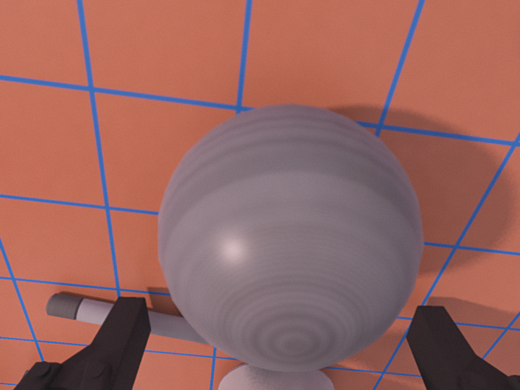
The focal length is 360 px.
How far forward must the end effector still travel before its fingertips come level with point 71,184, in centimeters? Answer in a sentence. The approach depth from the fingertips to point 71,184 is about 0.6 centimeters.
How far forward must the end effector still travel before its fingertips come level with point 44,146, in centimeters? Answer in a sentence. The approach depth from the fingertips to point 44,146 is about 0.5 centimeters.
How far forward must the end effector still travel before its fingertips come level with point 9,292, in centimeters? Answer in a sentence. The approach depth from the fingertips to point 9,292 is about 0.9 centimeters.
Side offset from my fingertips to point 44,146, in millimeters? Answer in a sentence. The left/right gap between the gripper fingers and point 44,146 measures 69 millimeters left.
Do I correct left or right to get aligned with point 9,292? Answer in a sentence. Point 9,292 lies to the gripper's left.
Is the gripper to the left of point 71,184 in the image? no
